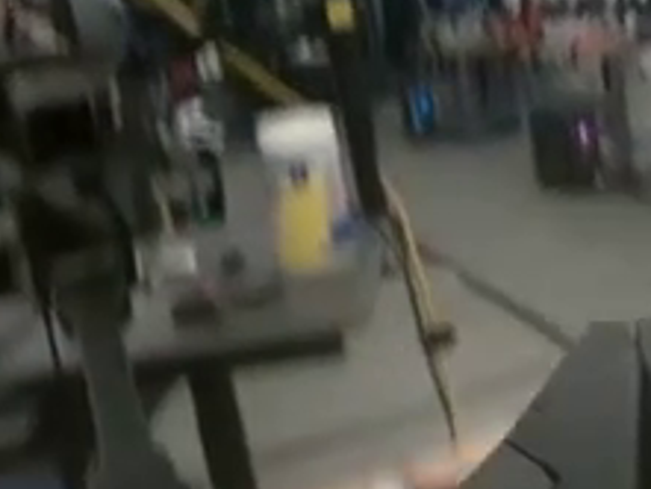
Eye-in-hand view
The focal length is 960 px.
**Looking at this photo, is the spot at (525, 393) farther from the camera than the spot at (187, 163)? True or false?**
True.

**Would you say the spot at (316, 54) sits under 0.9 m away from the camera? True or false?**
False.

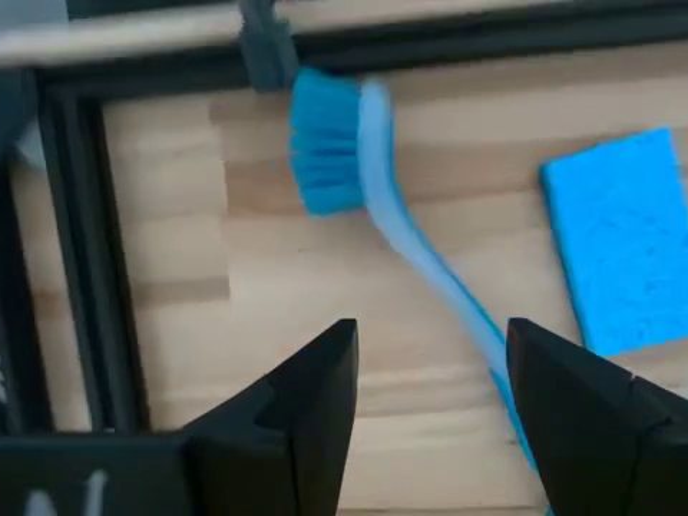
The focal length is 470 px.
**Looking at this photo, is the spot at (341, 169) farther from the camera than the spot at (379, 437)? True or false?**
False.

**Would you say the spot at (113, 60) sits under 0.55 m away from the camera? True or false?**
True.

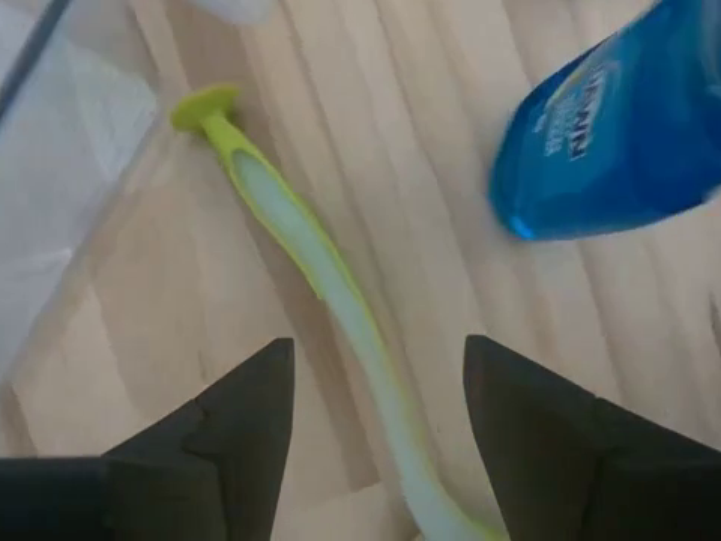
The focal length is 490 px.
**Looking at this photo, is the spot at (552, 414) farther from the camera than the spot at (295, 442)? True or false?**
False.

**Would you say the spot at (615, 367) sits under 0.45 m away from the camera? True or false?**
True.

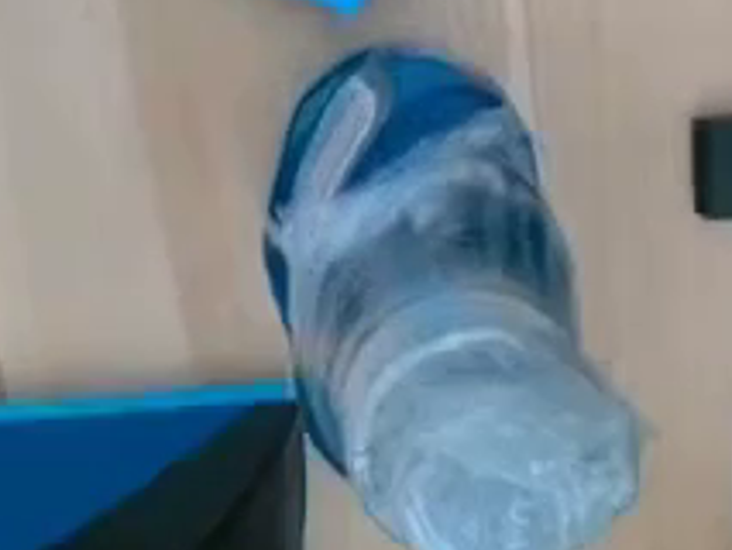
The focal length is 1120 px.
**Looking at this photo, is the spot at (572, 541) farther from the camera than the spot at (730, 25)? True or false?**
False.

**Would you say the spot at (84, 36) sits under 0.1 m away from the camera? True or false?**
False.

